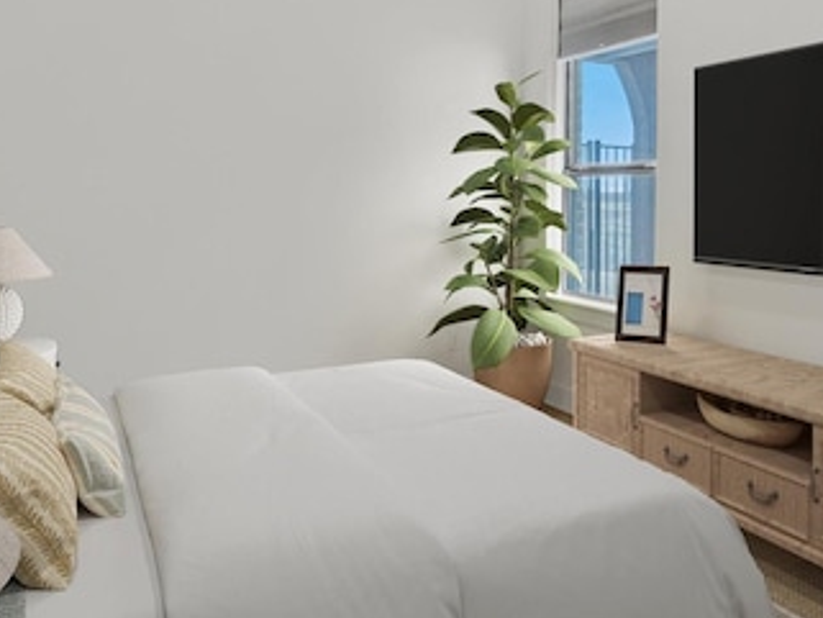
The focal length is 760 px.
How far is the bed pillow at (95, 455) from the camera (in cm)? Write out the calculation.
Edges: (62, 374), (109, 518)
True size ≈ 30.9 cm
Size in pixels = √((109 - 62)² + (518 - 374)²) = 151 px
Distance from the camera = focal length × true size / size in pixels = 760 × 30.9 / 151 = 155.5 cm
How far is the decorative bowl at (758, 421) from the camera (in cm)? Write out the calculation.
Edges: (696, 403), (804, 435)
True size ≈ 37.0 cm
Size in pixels = √((804 - 696)² + (435 - 403)²) = 113 px
Distance from the camera = focal length × true size / size in pixels = 760 × 37.0 / 113 = 248.8 cm
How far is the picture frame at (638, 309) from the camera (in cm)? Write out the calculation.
Edges: (642, 265), (642, 342)
True size ≈ 32.5 cm
Size in pixels = 342 - 265 = 77 px
Distance from the camera = focal length × true size / size in pixels = 760 × 32.5 / 77 = 320.8 cm
